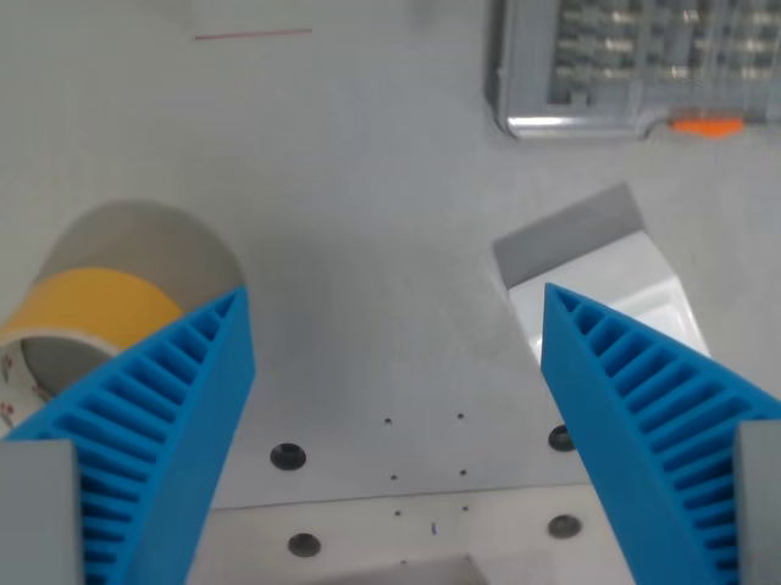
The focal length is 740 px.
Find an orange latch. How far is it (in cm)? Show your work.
Pixel: (705, 126)
Opposite edges: (670, 127), (743, 127)
Size in pixels = 743 - 670 = 73 px
Real size: about 2.8 cm
Depth = focal length * real size / size in pixels = 740 * 2.8 / 73 = 28.4 cm
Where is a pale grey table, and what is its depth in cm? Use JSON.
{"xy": [367, 184], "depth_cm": 30.9}
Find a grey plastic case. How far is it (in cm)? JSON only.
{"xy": [635, 67], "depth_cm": 27.2}
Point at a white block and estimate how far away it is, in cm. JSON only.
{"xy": [621, 276], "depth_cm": 29.8}
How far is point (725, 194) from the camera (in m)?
0.314
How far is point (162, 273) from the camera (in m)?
0.326
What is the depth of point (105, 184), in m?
0.307
